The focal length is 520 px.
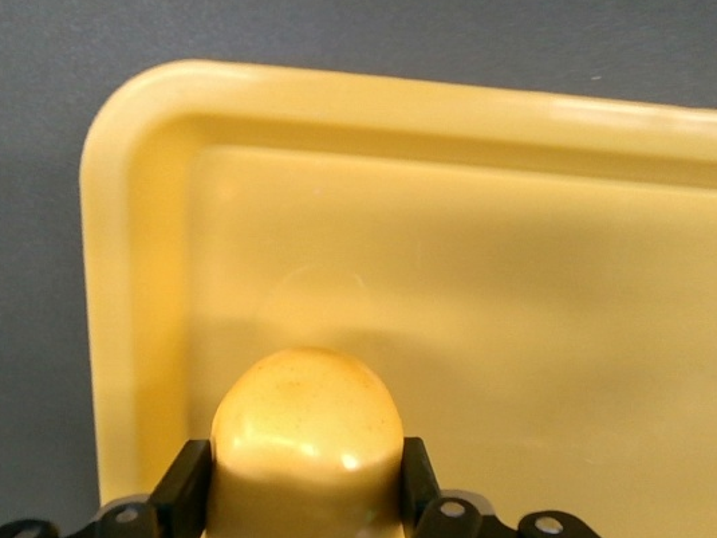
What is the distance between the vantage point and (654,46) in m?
0.180

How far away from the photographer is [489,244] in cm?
18.9

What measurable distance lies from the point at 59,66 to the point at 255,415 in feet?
0.437

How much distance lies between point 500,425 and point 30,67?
21.5 cm

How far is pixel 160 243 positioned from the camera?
170 millimetres

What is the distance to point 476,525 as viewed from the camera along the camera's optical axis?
109 millimetres

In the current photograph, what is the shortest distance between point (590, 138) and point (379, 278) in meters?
0.081

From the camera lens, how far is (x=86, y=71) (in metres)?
0.172

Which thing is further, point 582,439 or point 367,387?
point 582,439

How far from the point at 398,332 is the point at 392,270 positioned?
0.95 inches

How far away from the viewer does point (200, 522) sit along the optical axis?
0.140 meters

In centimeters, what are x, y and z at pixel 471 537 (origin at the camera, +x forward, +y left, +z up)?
(10.4, -2.3, -5.4)

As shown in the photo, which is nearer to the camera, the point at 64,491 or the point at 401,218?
the point at 401,218

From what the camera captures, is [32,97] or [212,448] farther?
[32,97]

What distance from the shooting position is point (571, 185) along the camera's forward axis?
186mm

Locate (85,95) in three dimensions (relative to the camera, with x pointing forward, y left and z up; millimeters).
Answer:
(174, 93, 59)

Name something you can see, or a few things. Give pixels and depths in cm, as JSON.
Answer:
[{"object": "yellow-tan potato", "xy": [303, 425], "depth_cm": 13.6}]

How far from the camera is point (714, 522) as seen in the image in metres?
0.227
